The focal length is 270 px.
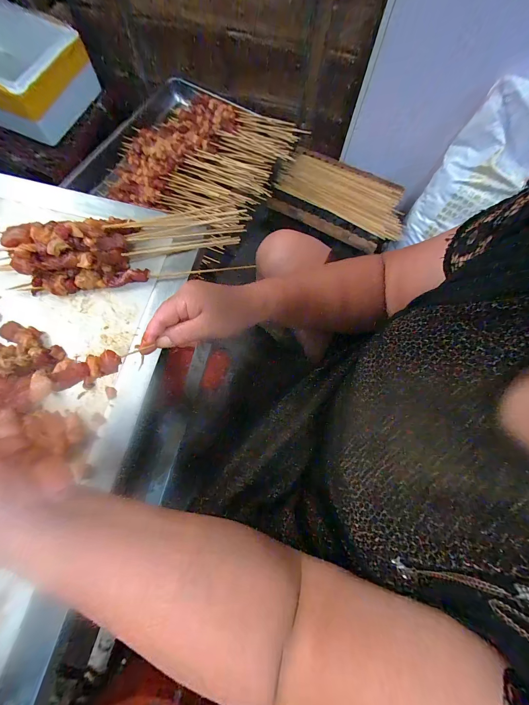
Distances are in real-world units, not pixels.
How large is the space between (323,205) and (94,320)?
64.4cm

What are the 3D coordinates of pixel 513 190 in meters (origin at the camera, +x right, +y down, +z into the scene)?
(0.557, -0.362, 0.611)

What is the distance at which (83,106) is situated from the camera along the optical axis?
72.1cm

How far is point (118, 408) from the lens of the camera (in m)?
0.311

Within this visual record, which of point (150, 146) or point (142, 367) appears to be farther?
point (150, 146)

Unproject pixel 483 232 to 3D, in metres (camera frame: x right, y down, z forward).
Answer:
(0.186, -0.101, 0.232)

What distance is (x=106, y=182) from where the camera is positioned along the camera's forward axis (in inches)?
22.84

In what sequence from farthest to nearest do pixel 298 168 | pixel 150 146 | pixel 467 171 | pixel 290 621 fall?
pixel 298 168 → pixel 467 171 → pixel 150 146 → pixel 290 621

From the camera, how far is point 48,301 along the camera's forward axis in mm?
341

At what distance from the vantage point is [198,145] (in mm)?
581

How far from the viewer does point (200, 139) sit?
0.583 m

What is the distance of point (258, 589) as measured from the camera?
202 millimetres

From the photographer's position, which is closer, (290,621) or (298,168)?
(290,621)

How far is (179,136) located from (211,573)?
76.0 centimetres

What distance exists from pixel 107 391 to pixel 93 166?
57.4cm

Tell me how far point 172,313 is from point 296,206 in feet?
1.875

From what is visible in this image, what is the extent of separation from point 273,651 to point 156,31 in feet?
3.673

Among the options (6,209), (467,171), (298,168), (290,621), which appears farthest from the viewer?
(298,168)

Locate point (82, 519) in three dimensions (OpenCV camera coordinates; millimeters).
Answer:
(-129, 119, 193)

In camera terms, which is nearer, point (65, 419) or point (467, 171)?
point (65, 419)

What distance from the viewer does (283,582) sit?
0.209 meters

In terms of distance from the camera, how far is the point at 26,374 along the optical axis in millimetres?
311

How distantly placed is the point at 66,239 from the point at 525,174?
2.921ft
